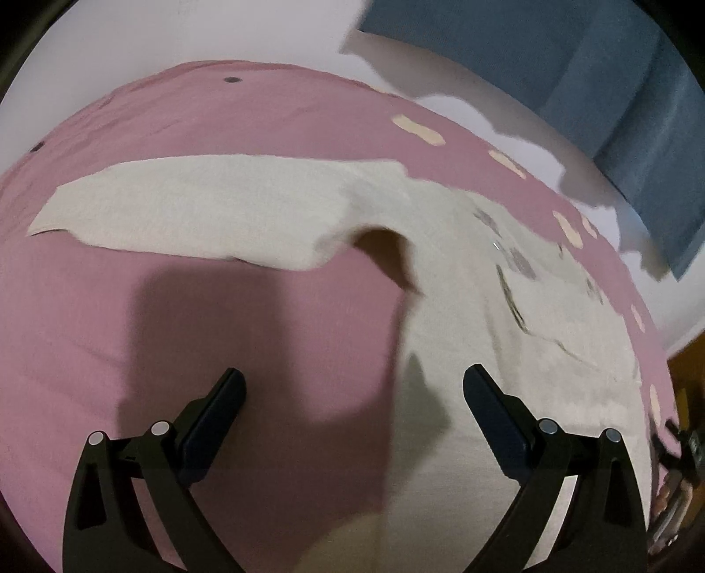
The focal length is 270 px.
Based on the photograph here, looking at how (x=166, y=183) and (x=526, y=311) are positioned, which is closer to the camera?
(x=166, y=183)

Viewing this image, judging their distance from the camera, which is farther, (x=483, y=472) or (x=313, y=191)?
(x=313, y=191)

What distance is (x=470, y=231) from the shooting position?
0.836 ft

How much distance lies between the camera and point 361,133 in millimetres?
318

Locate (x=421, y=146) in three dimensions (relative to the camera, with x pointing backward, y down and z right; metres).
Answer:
(-0.360, -0.225, 0.103)

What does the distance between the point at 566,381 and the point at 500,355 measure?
9.2cm

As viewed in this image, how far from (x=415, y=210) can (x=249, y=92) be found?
1.125 ft

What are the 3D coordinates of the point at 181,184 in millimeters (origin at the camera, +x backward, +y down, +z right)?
(-170, -86, -136)

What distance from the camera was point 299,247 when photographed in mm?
168

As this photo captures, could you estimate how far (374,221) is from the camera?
15.1 centimetres

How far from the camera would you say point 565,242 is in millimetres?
385

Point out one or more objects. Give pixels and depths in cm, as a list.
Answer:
- matt pink cloth [246, 318]: 13.2 cm

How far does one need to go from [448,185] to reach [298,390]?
0.300 m

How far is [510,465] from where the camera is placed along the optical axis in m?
0.060

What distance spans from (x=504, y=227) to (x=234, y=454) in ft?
1.152

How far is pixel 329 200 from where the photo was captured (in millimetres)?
207

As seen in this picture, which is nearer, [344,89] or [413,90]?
[344,89]

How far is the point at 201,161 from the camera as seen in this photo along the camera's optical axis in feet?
0.631
